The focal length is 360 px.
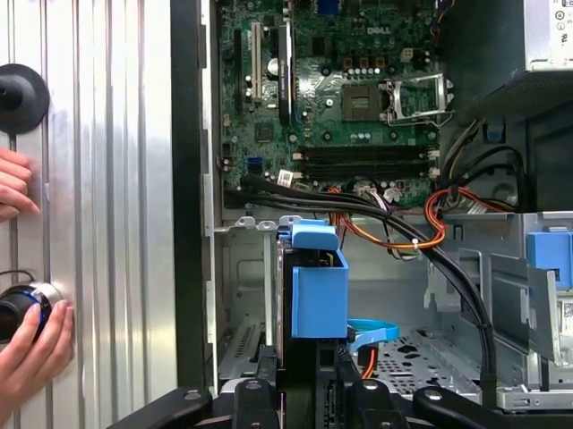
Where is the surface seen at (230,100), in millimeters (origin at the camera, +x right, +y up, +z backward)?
(-64, 134, -401)

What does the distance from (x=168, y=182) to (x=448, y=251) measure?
12.77 inches

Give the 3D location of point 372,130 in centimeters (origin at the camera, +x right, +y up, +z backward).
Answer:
(9.7, 10.0, -39.8)

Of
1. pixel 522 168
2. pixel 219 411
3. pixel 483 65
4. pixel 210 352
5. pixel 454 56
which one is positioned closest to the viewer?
pixel 219 411

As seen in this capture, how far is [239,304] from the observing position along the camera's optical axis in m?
0.411

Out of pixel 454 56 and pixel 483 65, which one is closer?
pixel 483 65

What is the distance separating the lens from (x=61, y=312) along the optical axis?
0.402 metres

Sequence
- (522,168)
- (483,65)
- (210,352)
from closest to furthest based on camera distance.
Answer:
(210,352), (483,65), (522,168)

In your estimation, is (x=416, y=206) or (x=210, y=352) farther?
(x=416, y=206)

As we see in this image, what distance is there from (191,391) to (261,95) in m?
0.348

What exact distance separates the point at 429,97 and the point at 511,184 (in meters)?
0.138

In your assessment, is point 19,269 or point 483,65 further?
point 19,269

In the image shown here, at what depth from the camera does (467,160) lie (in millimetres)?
403

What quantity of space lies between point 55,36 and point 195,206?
0.354m

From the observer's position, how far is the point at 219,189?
39.2 centimetres

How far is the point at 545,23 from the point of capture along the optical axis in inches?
10.15

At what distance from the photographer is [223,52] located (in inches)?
15.56

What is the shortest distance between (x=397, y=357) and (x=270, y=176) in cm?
22.7

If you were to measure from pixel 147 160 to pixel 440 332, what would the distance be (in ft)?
1.296

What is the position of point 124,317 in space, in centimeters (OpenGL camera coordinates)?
(-19.4, -11.8, -41.9)

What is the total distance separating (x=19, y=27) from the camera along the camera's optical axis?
42.5cm

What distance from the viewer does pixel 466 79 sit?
13.59 inches

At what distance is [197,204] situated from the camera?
0.244 m
